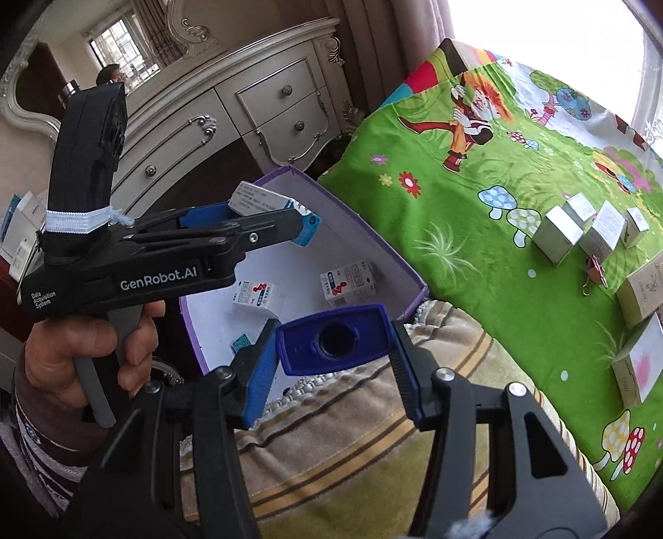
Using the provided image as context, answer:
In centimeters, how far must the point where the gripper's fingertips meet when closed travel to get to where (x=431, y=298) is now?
14.3

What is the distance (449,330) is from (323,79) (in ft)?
2.25

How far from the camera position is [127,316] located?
108 mm

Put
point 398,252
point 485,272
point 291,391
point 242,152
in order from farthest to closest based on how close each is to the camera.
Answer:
1. point 242,152
2. point 398,252
3. point 485,272
4. point 291,391

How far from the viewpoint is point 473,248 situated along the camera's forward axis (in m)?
0.24

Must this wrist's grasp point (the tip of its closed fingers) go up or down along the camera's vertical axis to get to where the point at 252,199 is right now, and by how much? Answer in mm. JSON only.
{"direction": "up", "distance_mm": 78}

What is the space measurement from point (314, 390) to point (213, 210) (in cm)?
15.9

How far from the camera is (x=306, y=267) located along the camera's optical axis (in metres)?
0.41

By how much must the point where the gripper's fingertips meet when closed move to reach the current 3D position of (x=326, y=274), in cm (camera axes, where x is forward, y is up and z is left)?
(22.2, 1.3, 1.3)

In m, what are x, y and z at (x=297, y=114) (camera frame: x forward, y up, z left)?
(0.585, 0.372, 0.099)

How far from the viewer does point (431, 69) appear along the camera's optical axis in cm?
30.9

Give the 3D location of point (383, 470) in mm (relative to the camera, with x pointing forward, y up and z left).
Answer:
(95, -109, -24)

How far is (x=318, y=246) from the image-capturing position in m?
0.43

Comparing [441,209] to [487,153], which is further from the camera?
[487,153]

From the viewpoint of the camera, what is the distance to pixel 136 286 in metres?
0.08

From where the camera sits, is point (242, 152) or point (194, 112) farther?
point (242, 152)

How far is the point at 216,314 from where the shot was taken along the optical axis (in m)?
0.37

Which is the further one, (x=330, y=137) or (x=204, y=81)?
(x=330, y=137)

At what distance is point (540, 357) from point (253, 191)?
28.7 centimetres

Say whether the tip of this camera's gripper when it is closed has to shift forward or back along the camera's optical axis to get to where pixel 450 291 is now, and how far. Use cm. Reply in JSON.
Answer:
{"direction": "forward", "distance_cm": 9.6}

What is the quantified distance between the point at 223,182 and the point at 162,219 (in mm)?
504

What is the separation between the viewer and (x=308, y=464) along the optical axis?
0.10 metres

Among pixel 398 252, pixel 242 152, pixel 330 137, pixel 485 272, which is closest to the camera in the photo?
pixel 485 272

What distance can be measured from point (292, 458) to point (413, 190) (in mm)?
291

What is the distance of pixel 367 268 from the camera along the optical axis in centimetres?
34.1

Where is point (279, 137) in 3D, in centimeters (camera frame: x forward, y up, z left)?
(59.4, 30.8, 14.3)

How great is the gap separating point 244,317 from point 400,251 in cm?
26.2
